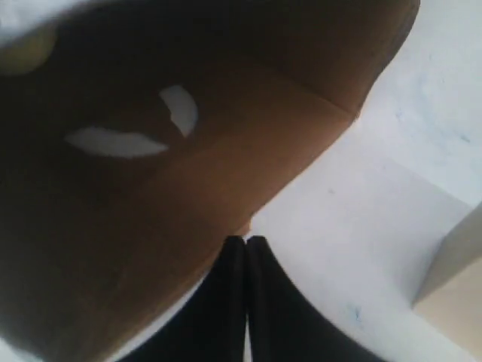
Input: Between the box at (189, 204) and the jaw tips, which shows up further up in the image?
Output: The box at (189, 204)
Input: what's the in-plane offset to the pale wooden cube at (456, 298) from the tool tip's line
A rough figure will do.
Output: Right by 8 cm; down by 3 cm
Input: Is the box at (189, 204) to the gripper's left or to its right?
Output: Left
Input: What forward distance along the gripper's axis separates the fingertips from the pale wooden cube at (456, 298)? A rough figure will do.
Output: 2 cm
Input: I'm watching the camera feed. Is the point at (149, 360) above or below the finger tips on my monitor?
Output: Below
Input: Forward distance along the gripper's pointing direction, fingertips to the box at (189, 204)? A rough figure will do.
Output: 7 cm
